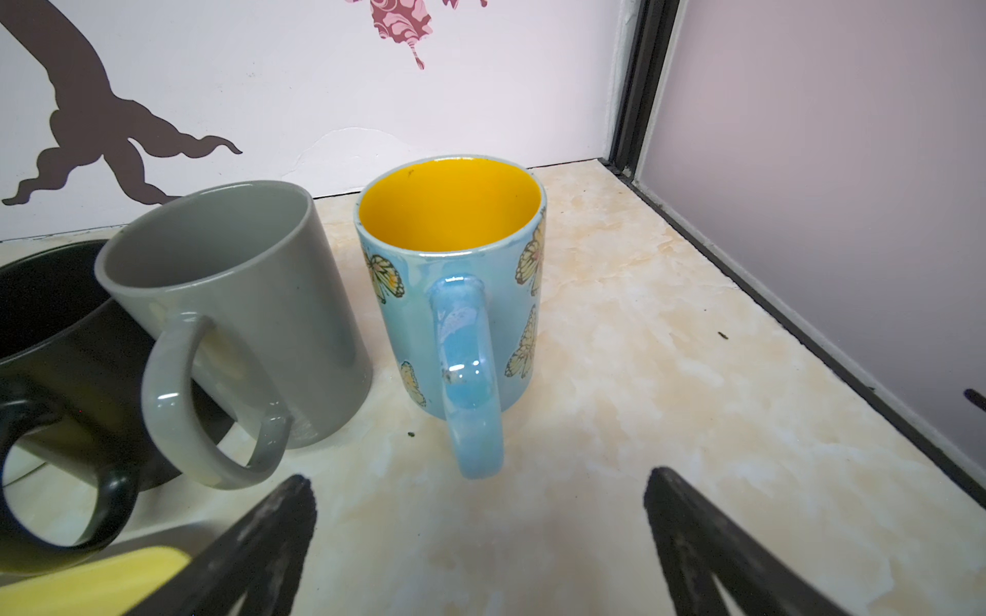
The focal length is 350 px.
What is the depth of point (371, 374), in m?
0.219
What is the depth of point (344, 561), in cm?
15.6
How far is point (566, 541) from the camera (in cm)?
15.7
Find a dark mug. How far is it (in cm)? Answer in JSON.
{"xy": [77, 347], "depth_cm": 13.4}
